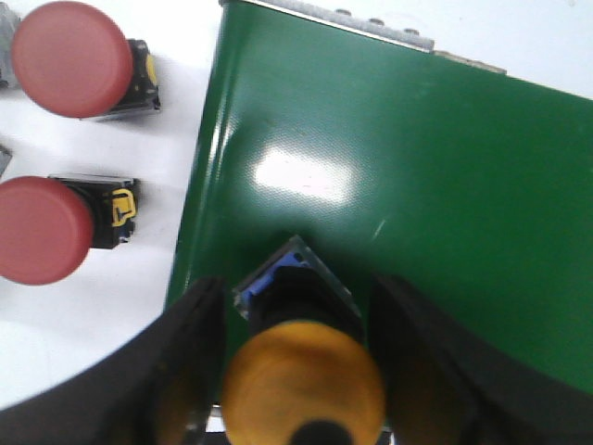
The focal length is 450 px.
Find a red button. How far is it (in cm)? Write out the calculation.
Location: (46, 222)
Endpoints: (46, 178), (46, 283)
Size in pixels = 283 - 178 = 105 px
Physical size ≈ 3.7 cm
Depth = focal length × physical size / size in pixels = 450 × 3.7 / 105 = 15.9 cm
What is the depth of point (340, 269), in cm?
18.0
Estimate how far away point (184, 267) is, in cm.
17.3
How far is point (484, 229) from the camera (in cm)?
18.6
